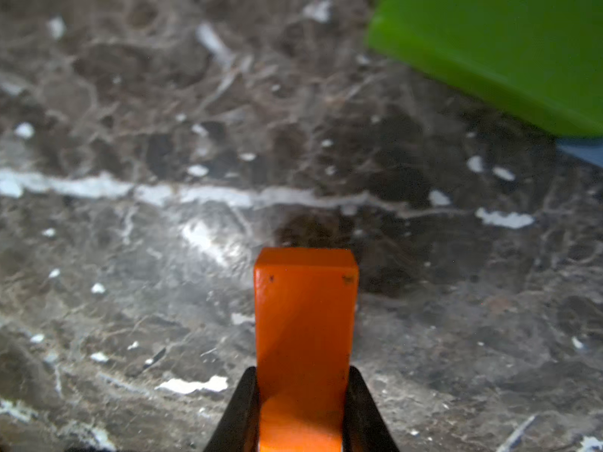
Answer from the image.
How far away from the viewer does point <561, 236> sit? Use cm. Roughly is fine. Number only.
Answer:
8
Looking at this photo, is point <574, 375> or the orange block located at <305, 332> farther from where the picture was taken?
Answer:
point <574, 375>
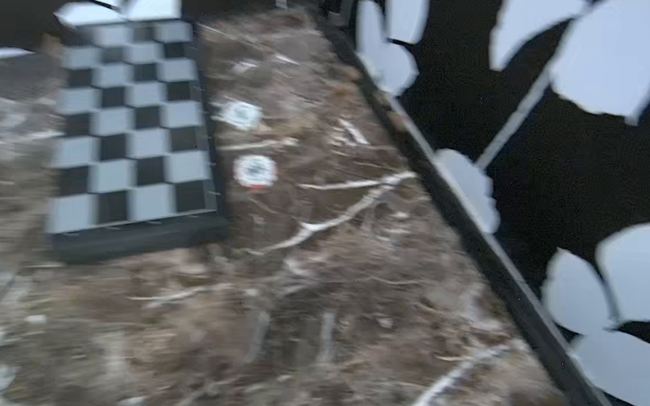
How far away from the viewer does point <474, 273> sit? Use cm. Roughly is fine. Number only.
Answer:
35
Looking at this photo, is point <574, 194> or point <243, 398> farther from where the picture was taken?
Answer:
point <574, 194>
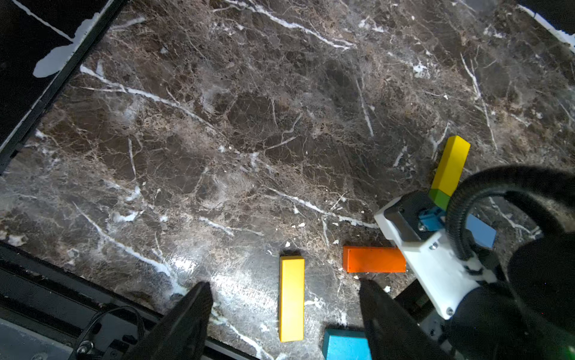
How far away from the viewer does the long yellow block located at <291, 298> sit? Use cm. Roughly is fine. Number only.
Answer:
25
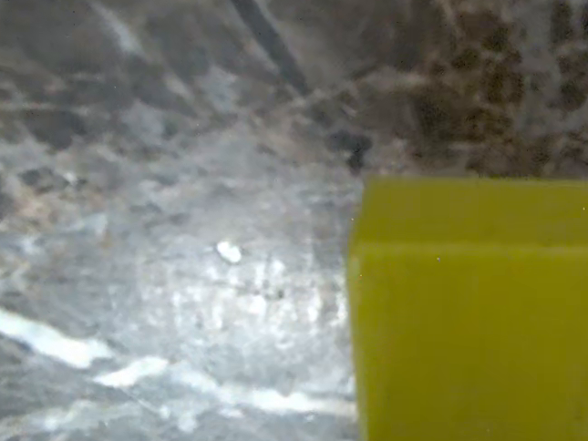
How far away from the viewer does point <562, 334> sit? Use cm. Roughly is fine. Number only.
Answer:
6
